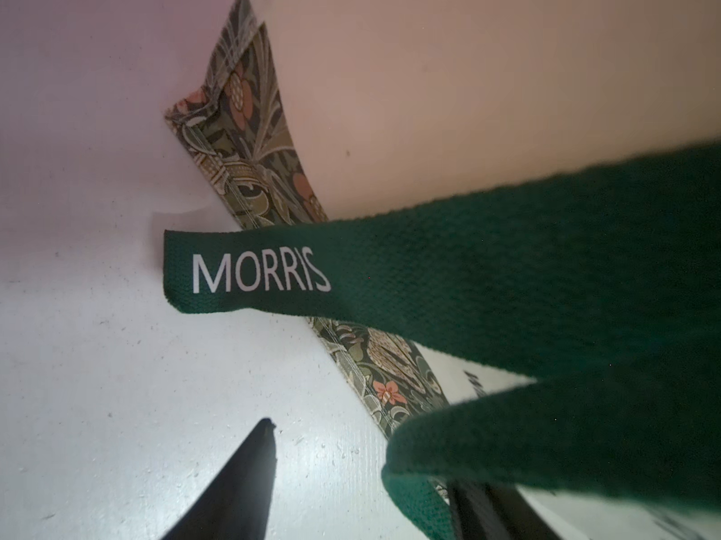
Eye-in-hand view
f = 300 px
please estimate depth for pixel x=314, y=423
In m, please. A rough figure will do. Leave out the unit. 0.21
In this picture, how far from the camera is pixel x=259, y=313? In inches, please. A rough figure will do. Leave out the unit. 7
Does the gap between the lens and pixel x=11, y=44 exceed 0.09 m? yep
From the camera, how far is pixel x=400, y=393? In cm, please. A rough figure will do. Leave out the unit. 18
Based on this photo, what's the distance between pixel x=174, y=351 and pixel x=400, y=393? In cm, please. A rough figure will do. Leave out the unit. 13
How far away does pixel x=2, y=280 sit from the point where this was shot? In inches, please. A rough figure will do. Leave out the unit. 5
